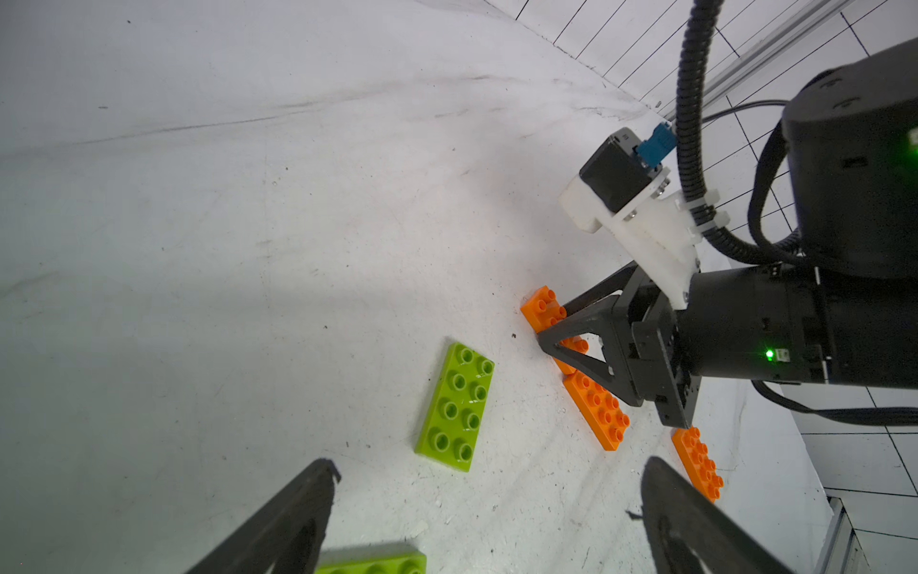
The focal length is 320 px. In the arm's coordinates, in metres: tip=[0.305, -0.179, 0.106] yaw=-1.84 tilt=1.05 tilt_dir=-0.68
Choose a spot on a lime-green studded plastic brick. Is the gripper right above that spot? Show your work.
Lime-green studded plastic brick: at (447, 439)
Going straight down, the gripper lands at: (371, 464)
Gap right in the image ≈ 0.035 m
Gap up in the image ≈ 0.011 m
Image right, in the arm's axes = (cos(yaw), sin(yaw)) = (cos(-1.84), sin(-1.84)) = (-0.266, -0.964)
Image up, in the arm's axes = (-sin(yaw), cos(yaw)) = (0.964, -0.266)
Move = gap right · image right + gap up · image up = 0.035 · (-0.266, -0.964) + 0.011 · (0.964, -0.266) = (0.001, -0.037) m
New position = tip + move = (0.305, -0.179) + (0.001, -0.037) = (0.306, -0.216) m
Length of the move = √(0.001² + (-0.037)²) = 0.037 m
Lined up (within 0.02 m)? 0.037 ≥ 0.02, so no
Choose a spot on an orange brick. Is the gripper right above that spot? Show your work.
Orange brick: at (699, 465)
Going straight down, the gripper lands at: (371, 464)
Gap right in the image ≈ 0.316 m
Gap up in the image ≈ -0.006 m
Image right, in the arm's axes = (cos(yaw), sin(yaw)) = (cos(-1.84), sin(-1.84)) = (-0.266, -0.964)
Image up, in the arm's axes = (-sin(yaw), cos(yaw)) = (0.964, -0.266)
Move = gap right · image right + gap up · image up = 0.316 · (-0.266, -0.964) + (-0.006) · (0.964, -0.266) = (-0.090, -0.303) m
New position = tip + move = (0.305, -0.179) + (-0.090, -0.303) = (0.215, -0.482) m
Length of the move = √((-0.090)² + (-0.303)²) = 0.316 m
Lined up (within 0.02 m)? 0.316 ≥ 0.02, so no
